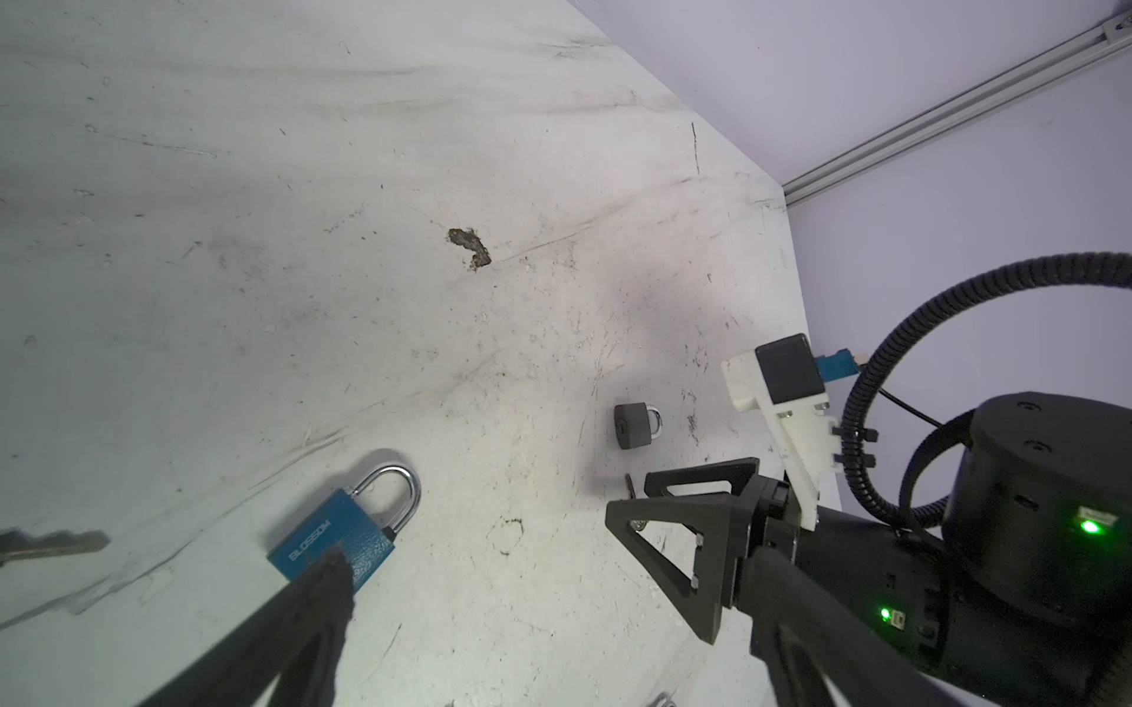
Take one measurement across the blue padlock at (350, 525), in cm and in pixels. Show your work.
Physical size ≈ 3.6 cm
Edge pixels: (327, 500), (383, 560)
Size in pixels = √((383 − 327)² + (560 − 500)²) = 82 px
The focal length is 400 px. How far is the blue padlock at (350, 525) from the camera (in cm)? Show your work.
Distance from the camera = focal length × physical size ÷ size in pixels = 400 × 3.6 ÷ 82 = 17.6 cm
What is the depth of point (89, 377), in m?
0.146
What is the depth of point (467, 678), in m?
0.207
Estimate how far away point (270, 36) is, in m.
0.210
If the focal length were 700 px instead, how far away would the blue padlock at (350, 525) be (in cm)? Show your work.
Distance from the camera = focal length × physical size ÷ size in pixels = 700 × 3.6 ÷ 82 = 30.7 cm
